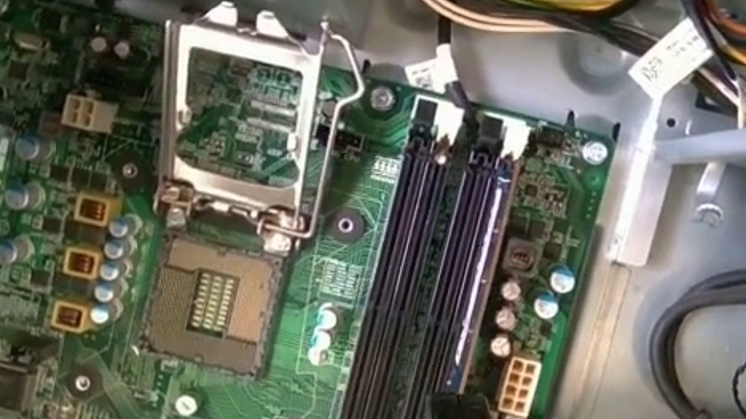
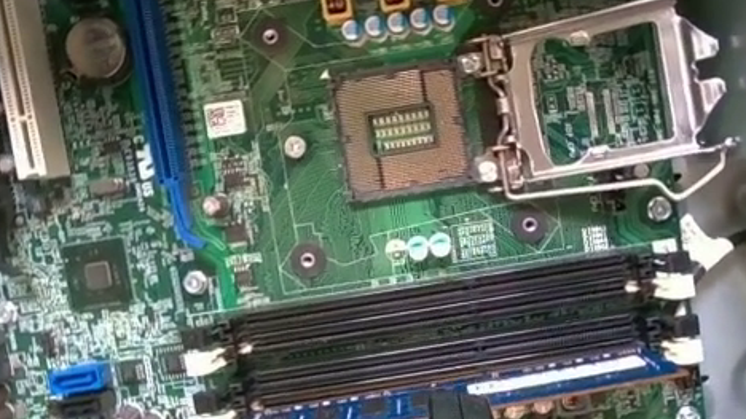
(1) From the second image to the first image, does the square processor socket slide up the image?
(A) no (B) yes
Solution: A
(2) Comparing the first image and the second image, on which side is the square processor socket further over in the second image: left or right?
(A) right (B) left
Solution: A
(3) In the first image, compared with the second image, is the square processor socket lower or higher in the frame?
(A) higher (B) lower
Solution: B
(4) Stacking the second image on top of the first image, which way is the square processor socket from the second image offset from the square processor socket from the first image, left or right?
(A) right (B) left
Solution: A
